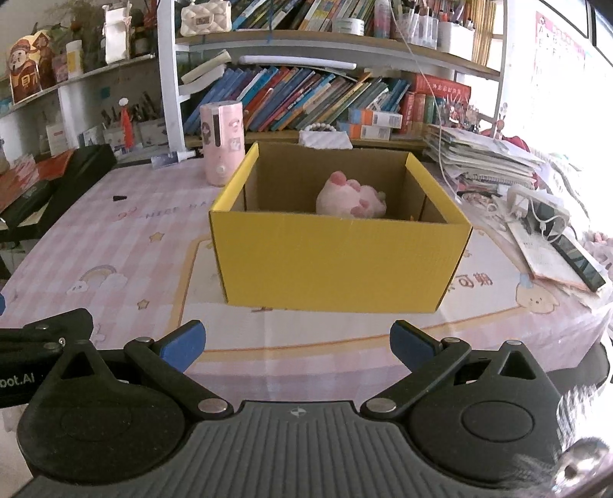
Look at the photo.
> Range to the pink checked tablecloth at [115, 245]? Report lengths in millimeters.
398 millimeters
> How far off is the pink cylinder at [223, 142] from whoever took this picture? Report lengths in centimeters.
50.1 centimeters
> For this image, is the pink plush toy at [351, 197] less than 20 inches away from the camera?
yes
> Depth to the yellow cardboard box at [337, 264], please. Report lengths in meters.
0.266 meters
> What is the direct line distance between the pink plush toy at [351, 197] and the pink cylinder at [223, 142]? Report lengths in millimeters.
280 millimeters
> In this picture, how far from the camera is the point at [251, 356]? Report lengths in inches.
10.3 inches
